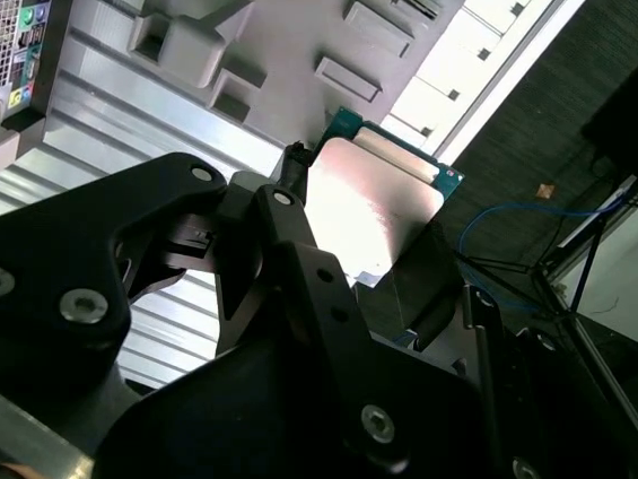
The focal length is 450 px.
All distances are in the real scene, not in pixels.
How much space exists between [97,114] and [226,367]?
0.413m

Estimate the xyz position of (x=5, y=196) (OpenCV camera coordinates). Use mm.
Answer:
(-329, -46, 465)

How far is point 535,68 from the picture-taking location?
1.162 meters

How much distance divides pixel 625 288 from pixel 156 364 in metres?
1.420

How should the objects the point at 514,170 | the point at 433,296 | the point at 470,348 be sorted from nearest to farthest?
the point at 470,348, the point at 433,296, the point at 514,170

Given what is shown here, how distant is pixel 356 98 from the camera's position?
0.381 m

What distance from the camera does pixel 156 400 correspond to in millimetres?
64

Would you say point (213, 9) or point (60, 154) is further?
point (60, 154)

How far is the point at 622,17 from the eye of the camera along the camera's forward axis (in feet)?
3.574

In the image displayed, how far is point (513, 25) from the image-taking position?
35.7cm

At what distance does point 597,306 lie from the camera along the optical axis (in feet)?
4.730

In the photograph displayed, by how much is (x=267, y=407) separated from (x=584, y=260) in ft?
4.831

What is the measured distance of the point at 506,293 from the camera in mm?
1561

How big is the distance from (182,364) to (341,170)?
526mm

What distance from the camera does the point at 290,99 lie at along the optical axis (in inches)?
15.57

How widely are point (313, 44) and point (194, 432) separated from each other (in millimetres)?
356

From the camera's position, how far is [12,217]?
2.88 inches

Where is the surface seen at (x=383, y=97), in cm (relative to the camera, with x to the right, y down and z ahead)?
(5.5, -12.2, 38.3)

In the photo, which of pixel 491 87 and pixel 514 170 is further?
pixel 514 170

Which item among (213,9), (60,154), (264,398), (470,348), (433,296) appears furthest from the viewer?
(60,154)

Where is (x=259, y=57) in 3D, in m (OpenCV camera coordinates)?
(-0.050, -0.153, 0.373)

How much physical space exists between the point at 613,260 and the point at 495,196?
393mm
